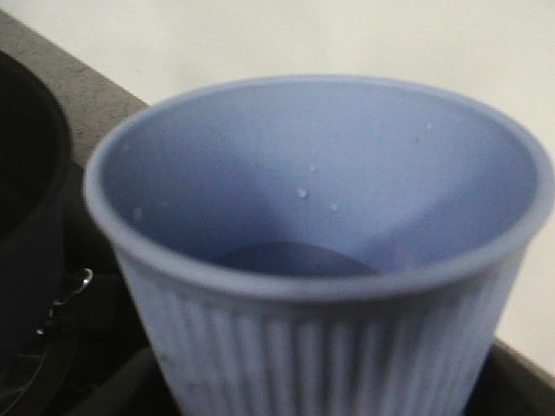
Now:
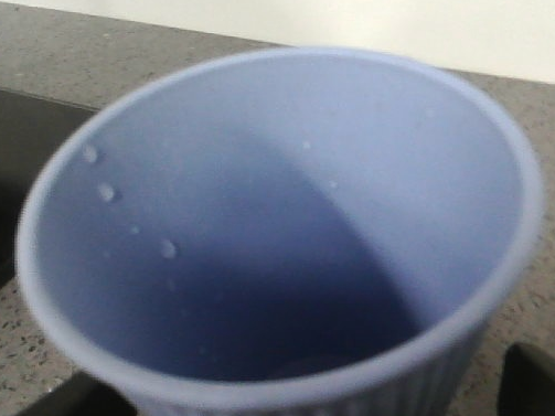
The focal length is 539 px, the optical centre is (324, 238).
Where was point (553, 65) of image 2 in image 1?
[544, 347]
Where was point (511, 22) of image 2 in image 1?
[530, 314]
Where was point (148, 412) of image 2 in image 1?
on the gripper
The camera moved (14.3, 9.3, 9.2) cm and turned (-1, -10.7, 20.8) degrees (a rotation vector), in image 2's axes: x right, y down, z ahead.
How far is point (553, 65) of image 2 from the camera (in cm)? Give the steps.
In image 1: (544, 347)
Lens distortion: small
Corrected for the turn = (544, 347) rotated by (1, 10.7, -20.8) degrees = (697, 235)
Parallax in y = 235 - 65 = 170 px
Pixels from centre = 235 - 238 = -3 px
Depth = (focal length * move down - pixels from centre * move ahead) / parallax = (539 * 9.3 - (-3) * 9.2) / 170 = (5012.7 - (-27.6)) / 170 = 5040.3 / 170 = 29.6 cm
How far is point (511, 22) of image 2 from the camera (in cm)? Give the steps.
In image 1: (530, 314)
Lens distortion: small
Corrected for the turn = (530, 314) rotated by (1, 10.7, -20.8) degrees = (667, 207)
Parallax in y = 207 - 22 = 185 px
Pixels from centre = 207 - 238 = -31 px
Depth = (focal length * move down - pixels from centre * move ahead) / parallax = (539 * 9.3 - (-31) * 9.2) / 185 = (5012.7 - (-285.2)) / 185 = 5297.9 / 185 = 28.6 cm
